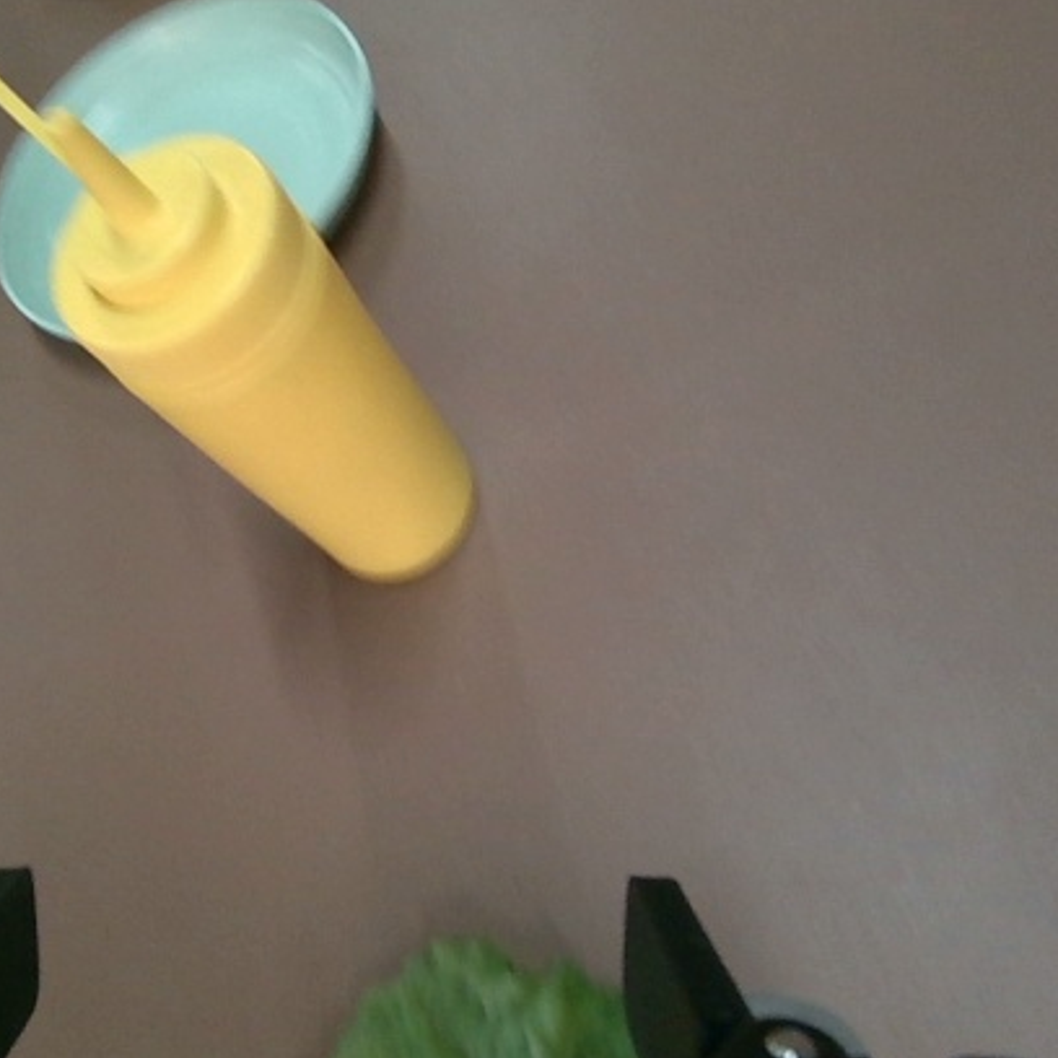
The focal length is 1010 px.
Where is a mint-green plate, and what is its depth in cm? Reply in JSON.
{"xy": [252, 63], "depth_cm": 48.7}
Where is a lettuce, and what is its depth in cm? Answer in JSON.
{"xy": [470, 1054], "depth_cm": 28.4}
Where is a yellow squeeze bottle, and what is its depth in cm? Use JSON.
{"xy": [195, 281], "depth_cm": 22.2}
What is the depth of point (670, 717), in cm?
31.4
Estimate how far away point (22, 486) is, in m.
0.45
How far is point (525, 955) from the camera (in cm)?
30.4
